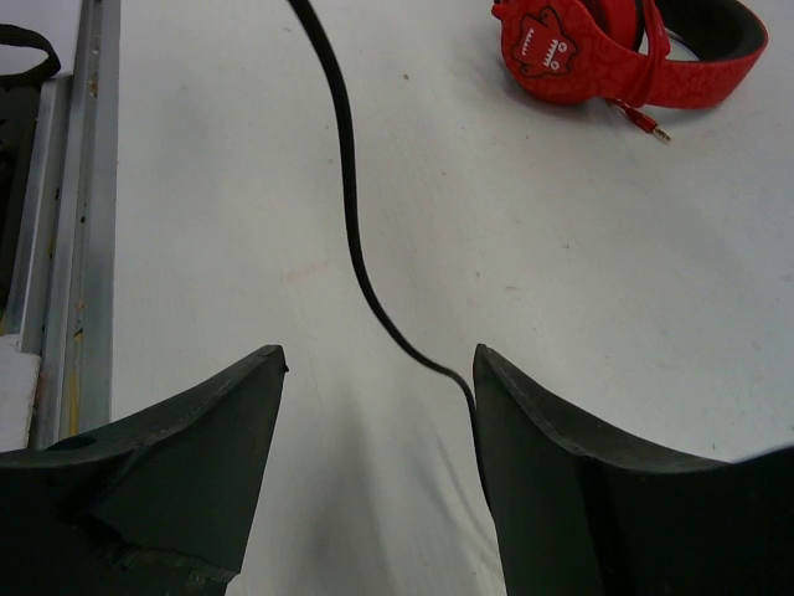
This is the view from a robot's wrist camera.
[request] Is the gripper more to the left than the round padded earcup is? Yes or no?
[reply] yes
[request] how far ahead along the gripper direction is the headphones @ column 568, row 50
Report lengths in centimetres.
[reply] 22.1 centimetres
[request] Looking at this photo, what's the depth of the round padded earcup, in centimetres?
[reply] 28.2 centimetres
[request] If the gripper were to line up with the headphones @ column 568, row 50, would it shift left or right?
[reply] right
